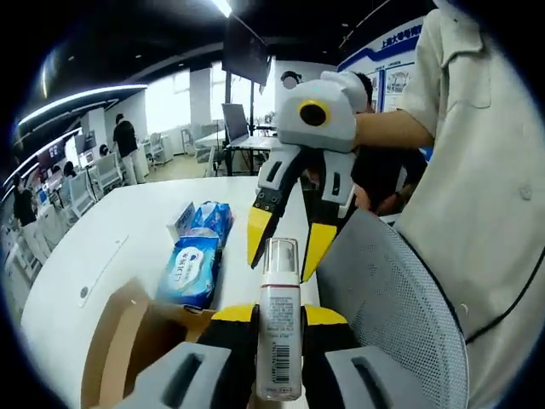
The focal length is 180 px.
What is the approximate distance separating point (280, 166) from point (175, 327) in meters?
0.29

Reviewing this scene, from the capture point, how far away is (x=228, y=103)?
809mm

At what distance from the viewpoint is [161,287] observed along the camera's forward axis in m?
0.26

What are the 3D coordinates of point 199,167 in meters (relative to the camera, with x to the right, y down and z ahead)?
(-1.557, -1.050, 3.083)

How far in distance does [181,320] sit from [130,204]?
0.69 m

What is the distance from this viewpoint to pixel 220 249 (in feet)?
1.26

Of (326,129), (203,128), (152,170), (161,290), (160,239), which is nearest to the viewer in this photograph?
(326,129)

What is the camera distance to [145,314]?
0.549 feet

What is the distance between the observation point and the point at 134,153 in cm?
234.0

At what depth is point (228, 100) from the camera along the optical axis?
83.4 cm

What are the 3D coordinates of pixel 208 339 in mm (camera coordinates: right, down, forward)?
(-32, 52, 62)

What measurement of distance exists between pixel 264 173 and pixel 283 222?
13.41 inches

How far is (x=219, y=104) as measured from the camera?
343.9 cm

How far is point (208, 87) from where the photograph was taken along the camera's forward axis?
3145mm

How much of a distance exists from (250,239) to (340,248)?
23.9 centimetres

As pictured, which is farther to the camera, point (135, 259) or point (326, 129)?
point (135, 259)

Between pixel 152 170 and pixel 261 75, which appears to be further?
pixel 152 170
